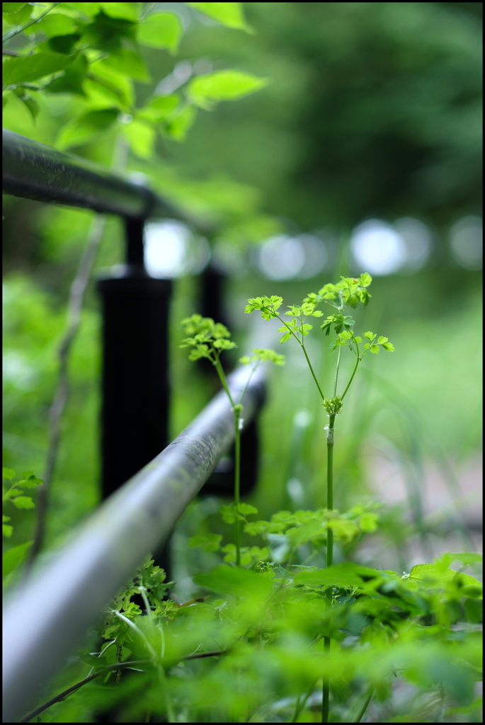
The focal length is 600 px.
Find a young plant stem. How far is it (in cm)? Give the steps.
Location: (236, 461)
Edge pixels: (217, 357), (240, 566)
Size in the image = √((240 - 217)² + (566 - 357)²) = 210 px
Physical size ≈ 18.0 cm
Distance from the camera = focal length × physical size / size in the image = 600 × 18.0 / 210 = 51.4 cm
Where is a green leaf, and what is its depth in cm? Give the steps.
Location: (336, 575)
Edge pixels: (294, 578), (379, 572)
Size in the image = √((379 - 294)² + (578 - 572)²) = 85 px
Physical size ≈ 5.5 cm
Distance from the camera = focal length × physical size / size in the image = 600 × 5.5 / 85 = 38.8 cm
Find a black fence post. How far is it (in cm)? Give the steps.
Location: (134, 366)
Edge pixels: (138, 218), (161, 563)
Size in the image = √((161 - 138)² + (563 - 218)²) = 346 px
Physical size ≈ 44.1 cm
Distance from the camera = focal length × physical size / size in the image = 600 × 44.1 / 346 = 76.5 cm
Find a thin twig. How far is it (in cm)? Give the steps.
Location: (64, 357)
Edge pixels: (24, 578), (118, 136)
Size in the image = √((118 - 24)² + (578 - 136)²) = 452 px
Physical size ≈ 68.4 cm
Distance from the camera = focal length × physical size / size in the image = 600 × 68.4 / 452 = 90.8 cm
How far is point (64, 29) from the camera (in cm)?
54.8
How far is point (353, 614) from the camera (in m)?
0.372
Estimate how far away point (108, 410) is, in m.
0.750
